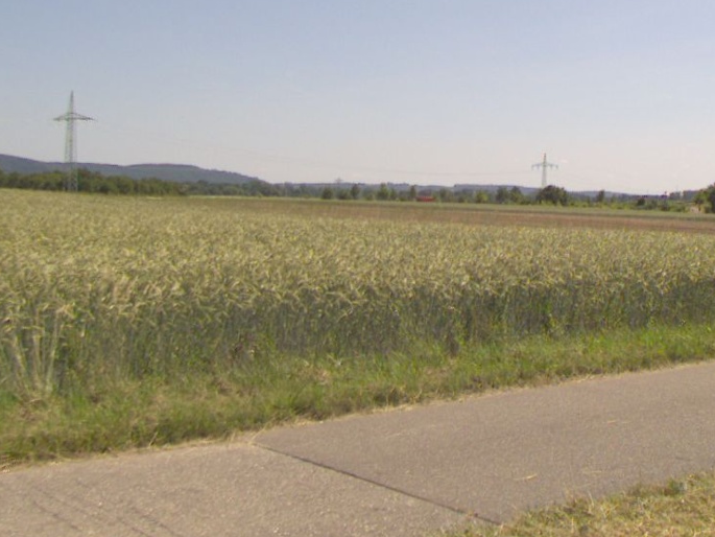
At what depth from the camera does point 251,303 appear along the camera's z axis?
1040 cm

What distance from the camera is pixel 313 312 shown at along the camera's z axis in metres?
11.5

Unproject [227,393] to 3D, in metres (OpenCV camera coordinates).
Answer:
(-1.05, 0.98, 8.63)

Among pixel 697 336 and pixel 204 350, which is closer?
pixel 204 350

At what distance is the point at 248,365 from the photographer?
31.5ft

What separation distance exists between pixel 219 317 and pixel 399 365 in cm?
197

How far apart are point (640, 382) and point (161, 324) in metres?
4.59

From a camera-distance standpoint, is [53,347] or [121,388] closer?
[121,388]

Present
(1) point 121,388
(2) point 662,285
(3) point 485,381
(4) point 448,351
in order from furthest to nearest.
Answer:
(2) point 662,285 → (4) point 448,351 → (3) point 485,381 → (1) point 121,388

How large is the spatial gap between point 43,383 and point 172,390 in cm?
102

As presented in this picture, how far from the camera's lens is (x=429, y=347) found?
10.6m

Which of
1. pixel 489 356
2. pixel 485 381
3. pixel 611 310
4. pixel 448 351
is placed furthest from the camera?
pixel 611 310

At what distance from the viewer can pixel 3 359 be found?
8578 millimetres

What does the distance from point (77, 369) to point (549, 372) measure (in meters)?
4.41

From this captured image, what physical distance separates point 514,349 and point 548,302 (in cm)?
195

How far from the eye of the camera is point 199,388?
8704 millimetres

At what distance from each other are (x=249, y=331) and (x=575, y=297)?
4.93 meters

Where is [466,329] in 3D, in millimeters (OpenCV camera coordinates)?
(1254, 673, 11854)

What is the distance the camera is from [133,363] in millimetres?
9586

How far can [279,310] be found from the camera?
35.2 feet

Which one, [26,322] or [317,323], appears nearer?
[26,322]

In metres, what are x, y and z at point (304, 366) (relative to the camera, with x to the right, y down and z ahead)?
(-0.47, 0.86, 9.55)

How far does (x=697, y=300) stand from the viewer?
1460 cm
